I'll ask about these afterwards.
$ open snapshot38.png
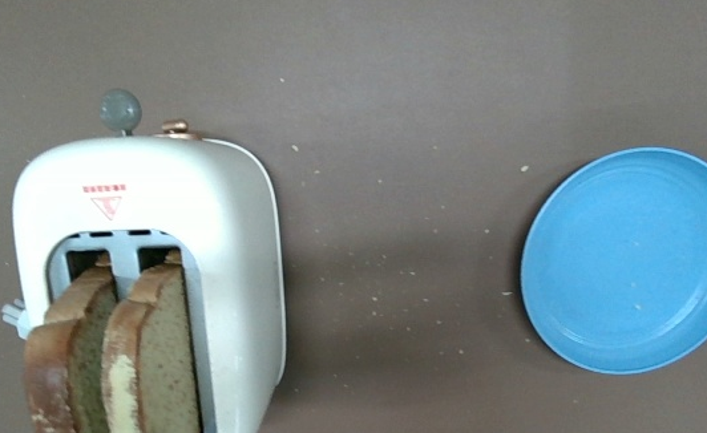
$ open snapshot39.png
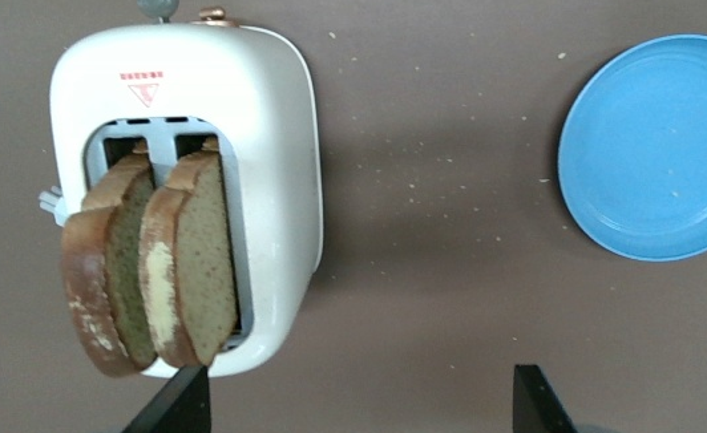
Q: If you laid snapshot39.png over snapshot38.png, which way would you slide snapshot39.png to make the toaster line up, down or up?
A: Down
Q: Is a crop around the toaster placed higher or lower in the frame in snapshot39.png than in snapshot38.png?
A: Higher
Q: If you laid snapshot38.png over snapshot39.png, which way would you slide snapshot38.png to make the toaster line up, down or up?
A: Up
